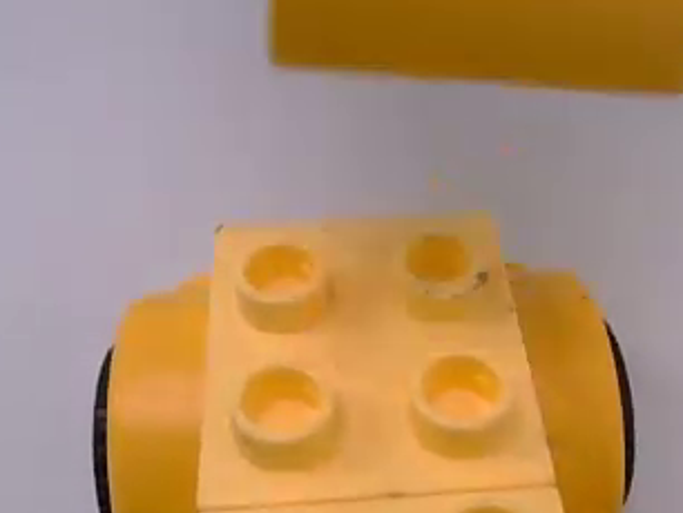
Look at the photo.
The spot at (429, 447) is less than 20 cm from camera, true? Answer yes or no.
Yes.
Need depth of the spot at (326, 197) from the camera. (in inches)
About 6.4 in.
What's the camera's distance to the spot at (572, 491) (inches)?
About 3.6 in.
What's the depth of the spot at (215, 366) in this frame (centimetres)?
About 8.6 cm.
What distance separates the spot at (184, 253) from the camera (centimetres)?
About 15.3 cm.
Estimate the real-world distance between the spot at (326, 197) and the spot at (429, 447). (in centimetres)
About 8.9 cm.
